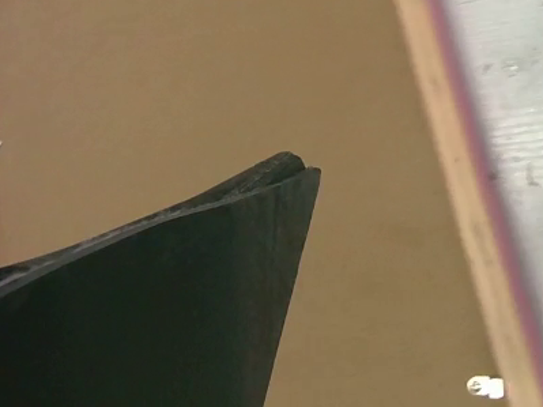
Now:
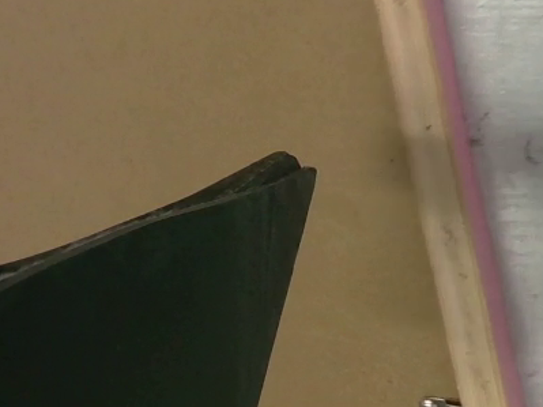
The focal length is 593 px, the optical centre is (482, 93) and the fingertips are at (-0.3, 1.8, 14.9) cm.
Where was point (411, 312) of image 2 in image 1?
[457, 309]
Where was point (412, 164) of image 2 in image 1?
[450, 194]
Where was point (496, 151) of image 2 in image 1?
[507, 180]
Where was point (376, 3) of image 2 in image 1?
[418, 86]
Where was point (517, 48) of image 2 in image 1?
[514, 107]
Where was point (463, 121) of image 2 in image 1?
[483, 160]
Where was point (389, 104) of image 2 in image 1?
[431, 150]
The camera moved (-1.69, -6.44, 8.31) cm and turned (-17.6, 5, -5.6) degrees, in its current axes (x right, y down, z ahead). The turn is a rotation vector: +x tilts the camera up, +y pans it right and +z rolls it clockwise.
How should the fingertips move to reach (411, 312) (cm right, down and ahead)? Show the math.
Same point in image 1: (457, 309)
Lens distortion: small
Corrected for the turn = (457, 309) rotated by (17.6, -5, 5.6) degrees = (396, 113)
Parallax in y = 113 - 312 = -199 px
Pixels from centre = 113 - 93 = 20 px
Depth = (focal length * move down - pixels from centre * move ahead) / parallax = (593 * (-6.44) - 20 * 8.31) / (-199) = (-3818.92 - 166.2) / (-199) = -3985.12 / (-199) = 20.0 cm
Right of the camera = (x - centre x) * depth / focal length = (411 - 482) * 20.0 / 593 = -2.4 cm
Down from the camera = (y - centre y) * depth / focal length = (312 - 93) * 20.0 / 593 = 7.4 cm
Offset = (right, down, depth) - fingertips = (-2.4, 7.4, 20.0) - (-0.3, 1.8, 14.9) = (-2.1, 5.6, 5.1) cm
Between the fingers? no
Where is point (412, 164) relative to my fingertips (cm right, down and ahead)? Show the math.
Same point in image 1: (450, 194)
Lens distortion: small
Corrected for the turn = (450, 194) rotated by (17.6, -5, 5.6) degrees = (397, 4)
Parallax in y = 4 - 164 = -160 px
Pixels from centre = 4 - 93 = -89 px
Depth = (focal length * move down - pixels from centre * move ahead) / parallax = (593 * (-6.44) - (-89) * 8.31) / (-160) = (-3818.92 - (-739.59)) / (-160) = -3079.33 / (-160) = 19.2 cm
Right of the camera = (x - centre x) * depth / focal length = (412 - 482) * 19.2 / 593 = -2.3 cm
Down from the camera = (y - centre y) * depth / focal length = (164 - 93) * 19.2 / 593 = 2.3 cm
Offset = (right, down, depth) - fingertips = (-2.3, 2.3, 19.2) - (-0.3, 1.8, 14.9) = (-2.0, 0.5, 4.3) cm
Between the fingers? no
